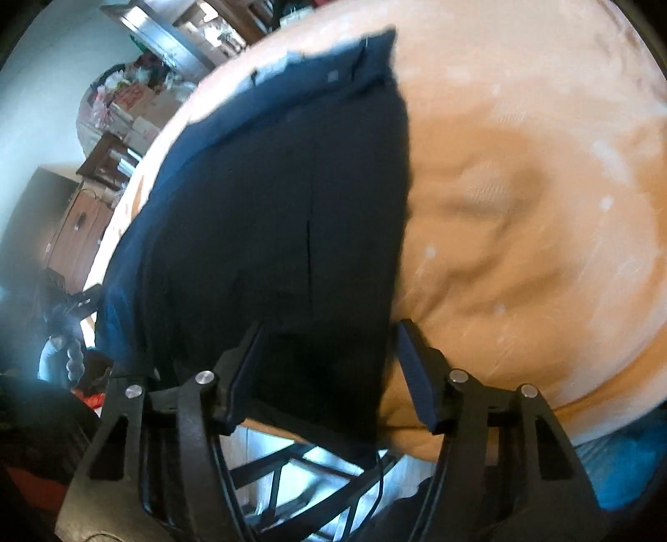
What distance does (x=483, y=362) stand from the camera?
89mm

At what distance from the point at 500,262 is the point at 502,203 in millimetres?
35

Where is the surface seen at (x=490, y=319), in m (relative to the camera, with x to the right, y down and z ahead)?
(0.071, 0.026, 0.095)

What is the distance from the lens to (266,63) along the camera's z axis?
0.492 m

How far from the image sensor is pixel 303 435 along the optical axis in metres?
0.129

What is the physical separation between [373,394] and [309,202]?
124 mm

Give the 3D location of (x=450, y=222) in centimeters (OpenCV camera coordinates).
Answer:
(6.3, -2.0, 12.1)

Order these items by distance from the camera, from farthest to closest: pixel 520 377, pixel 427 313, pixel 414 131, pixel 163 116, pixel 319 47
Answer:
pixel 163 116 → pixel 319 47 → pixel 414 131 → pixel 427 313 → pixel 520 377

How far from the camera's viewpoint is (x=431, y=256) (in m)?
0.117

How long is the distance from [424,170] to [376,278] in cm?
7.3

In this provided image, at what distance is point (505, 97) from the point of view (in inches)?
5.20

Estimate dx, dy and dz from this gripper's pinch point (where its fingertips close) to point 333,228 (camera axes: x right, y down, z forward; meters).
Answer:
(0.001, -0.056, 0.021)

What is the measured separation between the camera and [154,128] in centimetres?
136.5

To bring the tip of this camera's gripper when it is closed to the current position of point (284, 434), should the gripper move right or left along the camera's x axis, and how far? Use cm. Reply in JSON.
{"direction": "left", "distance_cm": 3.2}

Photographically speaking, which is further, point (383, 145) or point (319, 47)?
point (319, 47)

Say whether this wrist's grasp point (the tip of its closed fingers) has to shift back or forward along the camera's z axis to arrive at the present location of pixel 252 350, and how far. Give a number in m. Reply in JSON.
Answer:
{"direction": "back", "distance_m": 0.033}

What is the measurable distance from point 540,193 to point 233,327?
0.208m

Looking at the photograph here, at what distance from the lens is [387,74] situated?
0.206 meters

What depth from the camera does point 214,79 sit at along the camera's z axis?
0.860 metres

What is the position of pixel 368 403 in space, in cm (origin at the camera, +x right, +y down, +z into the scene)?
(1.9, 7.0, 11.1)

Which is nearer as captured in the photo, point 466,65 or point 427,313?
point 427,313

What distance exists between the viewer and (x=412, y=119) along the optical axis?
0.164 m

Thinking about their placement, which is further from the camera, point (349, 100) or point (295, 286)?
point (349, 100)

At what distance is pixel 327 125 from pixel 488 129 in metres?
0.134

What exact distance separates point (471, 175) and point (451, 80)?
0.119 meters

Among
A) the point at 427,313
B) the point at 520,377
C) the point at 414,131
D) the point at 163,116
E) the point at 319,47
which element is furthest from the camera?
the point at 163,116

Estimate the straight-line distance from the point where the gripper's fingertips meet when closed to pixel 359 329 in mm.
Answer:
16
